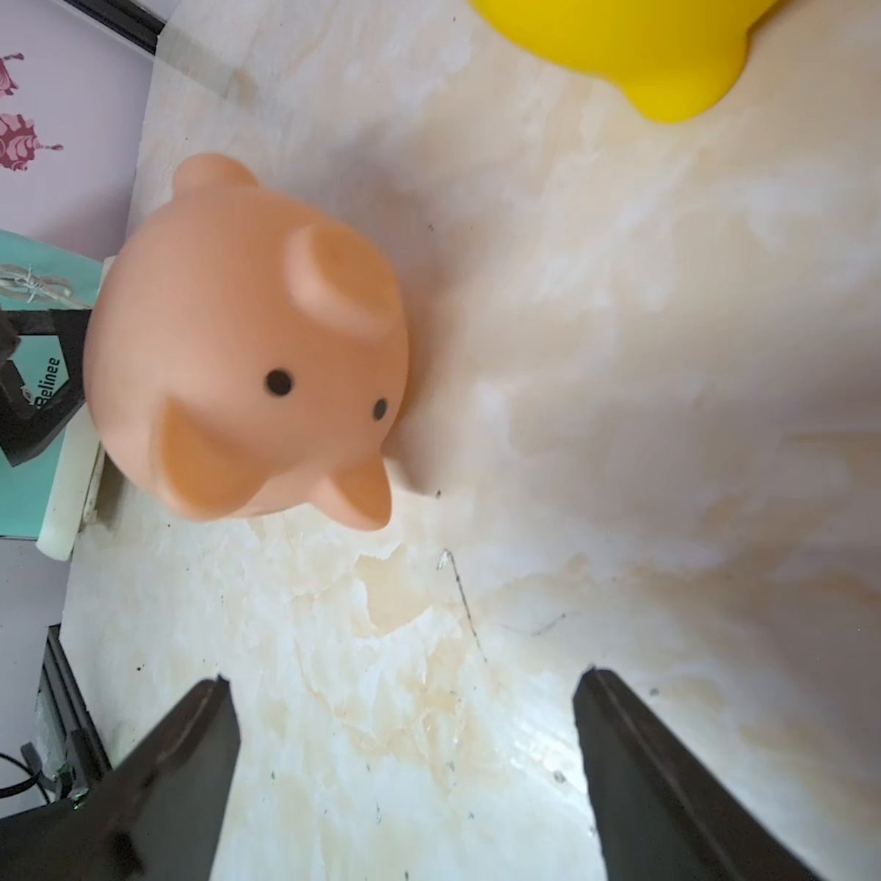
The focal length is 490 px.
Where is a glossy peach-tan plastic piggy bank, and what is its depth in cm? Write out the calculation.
Position in the image: (249, 335)
Endpoints: (228, 516), (265, 190)
Size in pixels = sqrt((265 - 228)^2 + (516 - 190)^2) = 328 px
Physical size ≈ 9.0 cm
Depth = focal length * physical size / size in pixels = 490 * 9.0 / 328 = 13.4 cm
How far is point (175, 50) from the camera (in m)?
0.559
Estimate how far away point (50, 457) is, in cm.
43.2
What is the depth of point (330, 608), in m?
0.219
